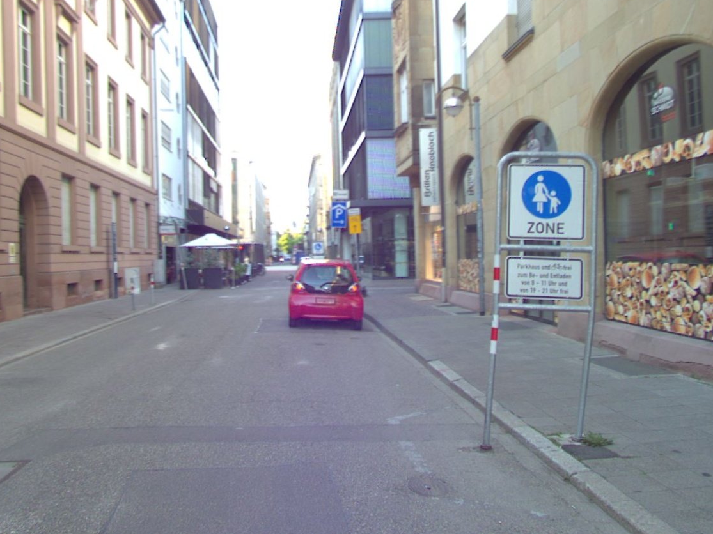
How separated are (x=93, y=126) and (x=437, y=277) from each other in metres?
13.4

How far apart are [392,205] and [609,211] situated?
93.7ft

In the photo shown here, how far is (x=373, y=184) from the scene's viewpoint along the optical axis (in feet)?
111

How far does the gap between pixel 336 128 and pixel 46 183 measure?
42.0 meters

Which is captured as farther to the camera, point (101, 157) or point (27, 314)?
point (101, 157)

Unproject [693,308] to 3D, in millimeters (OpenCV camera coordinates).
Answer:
(3752, 446, 7616)

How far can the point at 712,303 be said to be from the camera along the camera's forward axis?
286 inches

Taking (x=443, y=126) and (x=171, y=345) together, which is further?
(x=443, y=126)

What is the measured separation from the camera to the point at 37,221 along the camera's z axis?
17.5 meters

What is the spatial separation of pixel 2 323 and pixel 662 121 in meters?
14.0

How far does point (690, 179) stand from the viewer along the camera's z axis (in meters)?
8.35

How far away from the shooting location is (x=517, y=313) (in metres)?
13.2

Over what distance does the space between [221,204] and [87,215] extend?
40.1 metres

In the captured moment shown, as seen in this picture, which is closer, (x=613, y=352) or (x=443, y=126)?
(x=613, y=352)

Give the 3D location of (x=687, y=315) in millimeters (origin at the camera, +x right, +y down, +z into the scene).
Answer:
(3728, 528, 7688)

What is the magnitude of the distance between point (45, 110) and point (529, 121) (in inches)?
530

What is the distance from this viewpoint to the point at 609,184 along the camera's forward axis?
5.10m

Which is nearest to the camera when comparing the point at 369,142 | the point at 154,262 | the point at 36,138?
the point at 36,138

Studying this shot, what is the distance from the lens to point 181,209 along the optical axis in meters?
39.8

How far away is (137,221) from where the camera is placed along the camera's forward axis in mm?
28037

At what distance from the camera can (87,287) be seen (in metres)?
20.8

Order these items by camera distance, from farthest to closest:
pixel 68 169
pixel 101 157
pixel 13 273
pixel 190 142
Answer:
pixel 190 142 → pixel 101 157 → pixel 68 169 → pixel 13 273

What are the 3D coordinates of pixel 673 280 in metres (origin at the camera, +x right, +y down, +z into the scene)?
(3.70, 0.14, 7.95)
